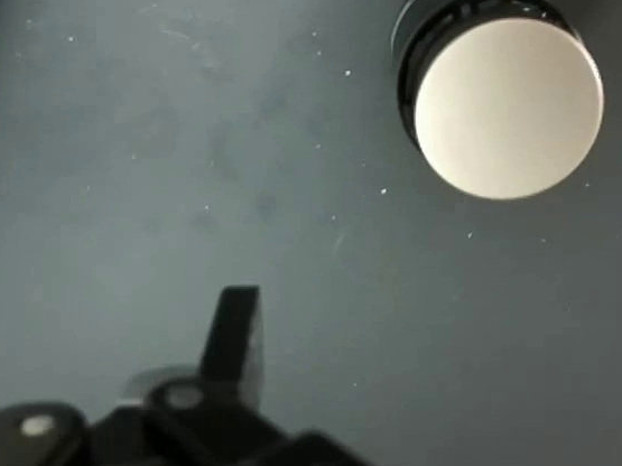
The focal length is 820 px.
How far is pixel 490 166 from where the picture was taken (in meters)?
0.25

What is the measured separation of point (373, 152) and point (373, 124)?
0.01 meters

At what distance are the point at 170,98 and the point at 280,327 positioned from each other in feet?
0.41

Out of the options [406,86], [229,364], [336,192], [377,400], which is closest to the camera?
[229,364]

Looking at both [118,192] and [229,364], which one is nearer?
[229,364]

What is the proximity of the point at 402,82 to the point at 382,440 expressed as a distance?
0.23 meters

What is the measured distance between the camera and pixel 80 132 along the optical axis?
38.0 centimetres

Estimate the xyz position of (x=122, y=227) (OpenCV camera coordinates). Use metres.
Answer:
(-0.090, -0.002, 0.397)

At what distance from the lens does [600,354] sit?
40.6 cm

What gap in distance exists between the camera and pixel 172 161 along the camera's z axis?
0.38m

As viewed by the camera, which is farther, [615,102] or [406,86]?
[615,102]

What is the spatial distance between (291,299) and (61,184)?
12.3 cm

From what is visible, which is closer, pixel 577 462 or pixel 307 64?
pixel 307 64

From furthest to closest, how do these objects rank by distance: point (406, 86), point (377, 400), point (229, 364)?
point (377, 400), point (406, 86), point (229, 364)

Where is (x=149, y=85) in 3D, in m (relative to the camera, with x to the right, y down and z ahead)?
(-0.072, -0.066, 0.369)

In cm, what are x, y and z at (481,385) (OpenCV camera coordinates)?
(8.7, 7.8, 41.8)

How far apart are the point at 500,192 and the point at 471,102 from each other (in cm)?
3.0

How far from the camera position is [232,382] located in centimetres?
12.3

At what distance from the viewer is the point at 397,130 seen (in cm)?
36.8

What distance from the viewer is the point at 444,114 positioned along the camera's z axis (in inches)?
9.64

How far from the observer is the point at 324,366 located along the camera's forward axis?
0.42 metres

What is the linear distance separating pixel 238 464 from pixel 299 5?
0.28 metres

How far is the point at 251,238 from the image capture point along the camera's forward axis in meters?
0.39
